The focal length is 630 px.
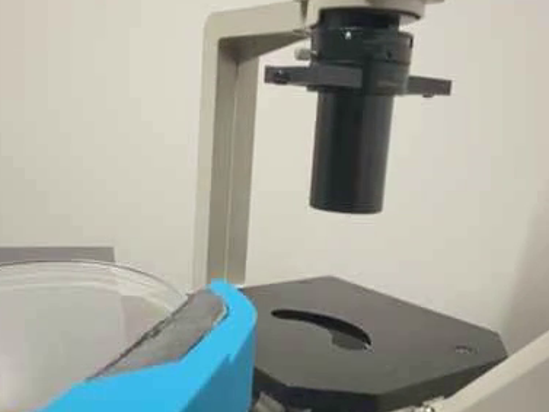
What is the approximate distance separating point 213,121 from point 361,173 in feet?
0.492

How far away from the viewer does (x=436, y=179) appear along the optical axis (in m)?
0.678

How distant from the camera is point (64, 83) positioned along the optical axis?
90.3cm

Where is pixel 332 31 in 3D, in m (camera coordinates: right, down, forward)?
(0.032, -0.097, 0.362)

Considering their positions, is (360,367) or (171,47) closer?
(360,367)

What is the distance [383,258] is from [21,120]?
1.815ft

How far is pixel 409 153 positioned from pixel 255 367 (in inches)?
16.82

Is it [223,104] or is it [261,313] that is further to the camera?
[223,104]

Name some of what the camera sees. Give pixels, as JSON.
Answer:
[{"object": "lid", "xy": [15, 325]}]

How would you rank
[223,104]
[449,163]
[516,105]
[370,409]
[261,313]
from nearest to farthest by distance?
[370,409] < [261,313] < [223,104] < [516,105] < [449,163]

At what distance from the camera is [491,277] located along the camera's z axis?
2.050 feet

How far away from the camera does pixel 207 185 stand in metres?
0.491

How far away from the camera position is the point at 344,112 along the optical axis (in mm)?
373

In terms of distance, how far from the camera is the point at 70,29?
0.891 metres

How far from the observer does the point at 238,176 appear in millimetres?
503

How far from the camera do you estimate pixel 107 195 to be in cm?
93.7

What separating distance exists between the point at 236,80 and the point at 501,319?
34.3 centimetres

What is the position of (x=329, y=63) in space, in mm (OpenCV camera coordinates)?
(31, -80, 363)
